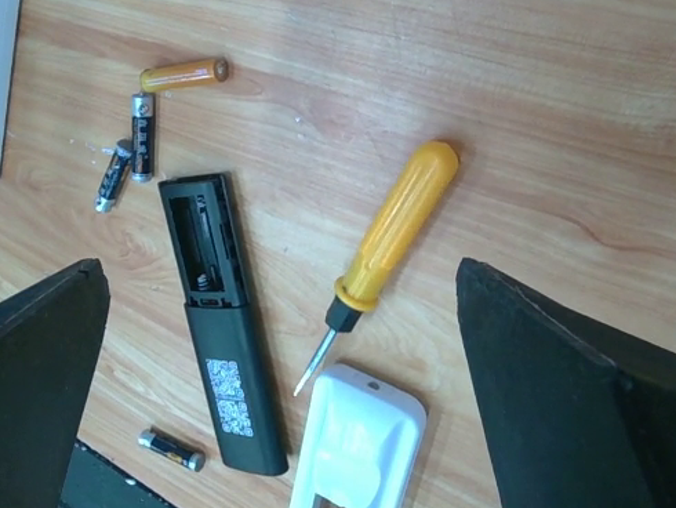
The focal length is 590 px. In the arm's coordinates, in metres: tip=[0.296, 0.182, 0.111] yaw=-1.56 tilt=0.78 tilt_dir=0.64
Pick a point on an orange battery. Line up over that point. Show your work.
Orange battery: at (199, 73)
Going straight down, the gripper lands at: (384, 195)
Offset right in the image: about -0.086 m
Offset up in the image: about 0.043 m
Image right, in the arm's axes = (cos(yaw), sin(yaw)) = (cos(-1.56), sin(-1.56)) = (0.011, -1.000)
Image up, in the arm's axes = (-sin(yaw), cos(yaw)) = (1.000, 0.011)
Move = offset right * image right + offset up * image up = -0.086 * (0.011, -1.000) + 0.043 * (1.000, 0.011) = (0.042, 0.086) m
New position = tip + move = (0.296, 0.182) + (0.042, 0.086) = (0.338, 0.268) m
Length of the move = sqrt(0.042^2 + 0.086^2) = 0.096 m
Lined up before the move (within 0.02 m)? 0.096 >= 0.02, so no
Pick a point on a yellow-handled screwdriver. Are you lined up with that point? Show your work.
Yellow-handled screwdriver: at (431, 167)
Going straight down, the gripper lands at: (384, 195)
Offset right in the image: about 0.018 m
Offset up in the image: about 0.013 m
Image right, in the arm's axes = (cos(yaw), sin(yaw)) = (cos(-1.56), sin(-1.56)) = (0.011, -1.000)
Image up, in the arm's axes = (-sin(yaw), cos(yaw)) = (1.000, 0.011)
Move = offset right * image right + offset up * image up = 0.018 * (0.011, -1.000) + 0.013 * (1.000, 0.011) = (0.013, -0.018) m
New position = tip + move = (0.296, 0.182) + (0.013, -0.018) = (0.309, 0.164) m
Length of the move = sqrt(0.013^2 + (-0.018)^2) = 0.022 m
Lined up (within 0.02 m)? 0.022 >= 0.02, so no
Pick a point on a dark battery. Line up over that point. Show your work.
Dark battery: at (142, 101)
Going straight down, the gripper lands at: (384, 195)
Offset right in the image: about -0.121 m
Offset up in the image: about 0.029 m
Image right, in the arm's axes = (cos(yaw), sin(yaw)) = (cos(-1.56), sin(-1.56)) = (0.011, -1.000)
Image up, in the arm's axes = (-sin(yaw), cos(yaw)) = (1.000, 0.011)
Move = offset right * image right + offset up * image up = -0.121 * (0.011, -1.000) + 0.029 * (1.000, 0.011) = (0.028, 0.121) m
New position = tip + move = (0.296, 0.182) + (0.028, 0.121) = (0.324, 0.303) m
Length of the move = sqrt(0.028^2 + 0.121^2) = 0.124 m
Lined up before the move (within 0.02 m)? 0.124 >= 0.02, so no
